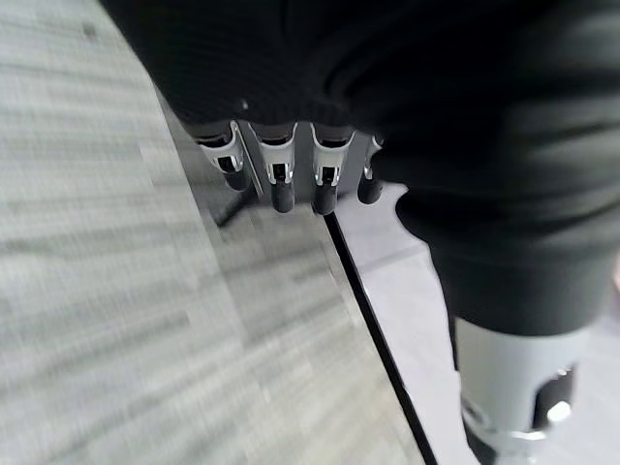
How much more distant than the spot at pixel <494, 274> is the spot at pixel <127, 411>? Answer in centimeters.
The spot at pixel <127, 411> is more remote from the camera than the spot at pixel <494, 274> by 46.4 centimeters.

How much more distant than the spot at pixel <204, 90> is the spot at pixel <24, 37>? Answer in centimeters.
The spot at pixel <24, 37> is more remote from the camera than the spot at pixel <204, 90> by 51.0 centimeters.

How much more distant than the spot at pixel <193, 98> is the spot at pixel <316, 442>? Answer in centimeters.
The spot at pixel <316, 442> is more remote from the camera than the spot at pixel <193, 98> by 68.2 centimeters.

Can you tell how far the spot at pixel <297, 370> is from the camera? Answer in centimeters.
The z-distance from the camera to the spot at pixel <297, 370> is 79.3 centimeters.

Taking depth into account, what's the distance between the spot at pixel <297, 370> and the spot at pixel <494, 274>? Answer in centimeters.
The Euclidean distance from the spot at pixel <297, 370> to the spot at pixel <494, 274> measures 80.1 centimeters.

